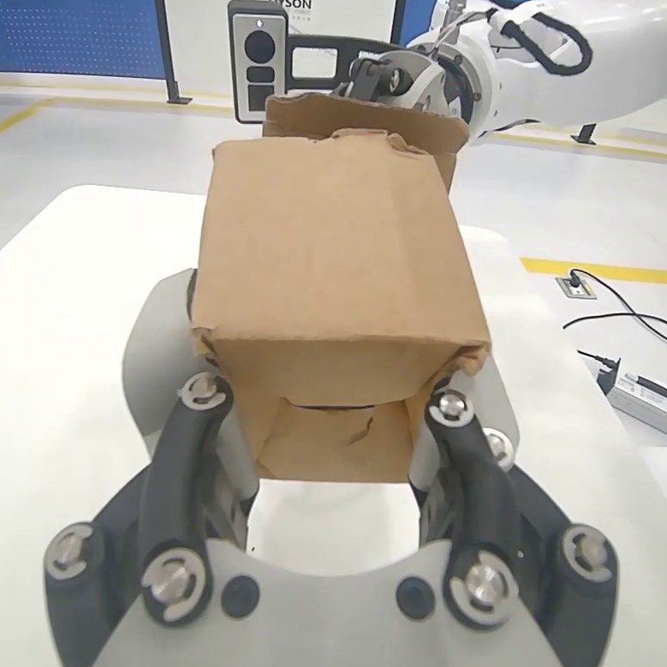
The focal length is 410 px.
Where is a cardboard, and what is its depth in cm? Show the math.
Location: (336, 300)
Edges: (196, 286), (476, 291)
Size in the image = sqrt((476 - 196)^2 + (291 - 286)^2) = 280 px
Physical size: about 6.9 cm
Distance = focal length * physical size / size in the image = 410 * 6.9 / 280 = 10.1 cm
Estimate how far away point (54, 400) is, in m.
0.29
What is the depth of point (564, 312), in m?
1.45
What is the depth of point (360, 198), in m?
0.12
